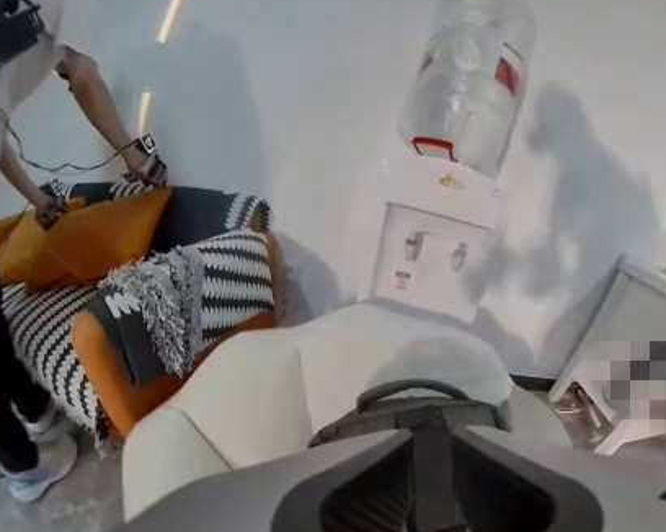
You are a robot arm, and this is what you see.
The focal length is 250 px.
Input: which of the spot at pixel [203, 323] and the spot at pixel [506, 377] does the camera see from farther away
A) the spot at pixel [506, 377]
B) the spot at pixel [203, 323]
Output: B)
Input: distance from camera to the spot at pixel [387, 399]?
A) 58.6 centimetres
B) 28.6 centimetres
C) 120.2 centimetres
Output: B)
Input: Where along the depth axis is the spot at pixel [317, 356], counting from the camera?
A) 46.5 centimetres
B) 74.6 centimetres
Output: A)
